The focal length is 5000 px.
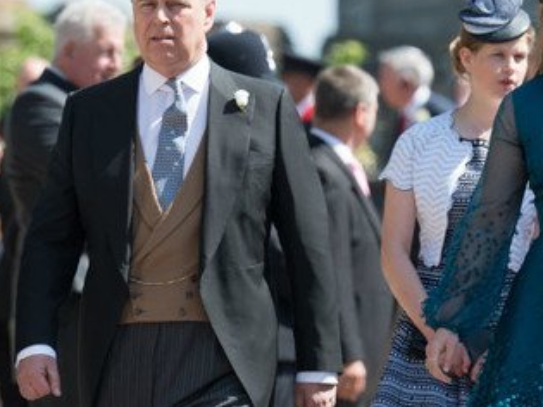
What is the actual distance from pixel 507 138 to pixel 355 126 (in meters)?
6.79

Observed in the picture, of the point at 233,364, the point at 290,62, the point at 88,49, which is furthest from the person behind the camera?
the point at 290,62

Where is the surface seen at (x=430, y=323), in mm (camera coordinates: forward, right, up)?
(14453, 459, -347)

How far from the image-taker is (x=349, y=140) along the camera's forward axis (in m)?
21.0

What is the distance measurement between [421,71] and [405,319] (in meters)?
12.8

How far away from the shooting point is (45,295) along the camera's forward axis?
1447 cm

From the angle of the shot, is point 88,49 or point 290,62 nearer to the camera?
point 88,49

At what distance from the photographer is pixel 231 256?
14.3 m

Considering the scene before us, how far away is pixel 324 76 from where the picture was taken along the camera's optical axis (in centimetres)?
2138

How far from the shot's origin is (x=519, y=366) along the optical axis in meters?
13.8

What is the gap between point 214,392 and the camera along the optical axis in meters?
14.3

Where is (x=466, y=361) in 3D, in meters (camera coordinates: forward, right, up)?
(14.33, 0.56, -0.45)

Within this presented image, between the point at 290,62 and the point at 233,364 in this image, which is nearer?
the point at 233,364

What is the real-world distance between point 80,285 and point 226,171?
3942 millimetres

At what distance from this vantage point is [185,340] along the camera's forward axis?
14.2 m

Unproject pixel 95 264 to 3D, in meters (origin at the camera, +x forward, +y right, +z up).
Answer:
(14.44, -0.51, -0.18)

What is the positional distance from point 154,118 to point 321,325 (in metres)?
0.79

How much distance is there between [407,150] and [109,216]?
77.8 inches

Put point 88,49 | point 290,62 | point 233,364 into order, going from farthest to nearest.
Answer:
point 290,62 > point 88,49 > point 233,364

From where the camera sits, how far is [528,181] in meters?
14.4

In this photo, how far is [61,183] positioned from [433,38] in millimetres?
63072

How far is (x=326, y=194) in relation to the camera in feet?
63.2

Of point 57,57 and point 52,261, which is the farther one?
point 57,57
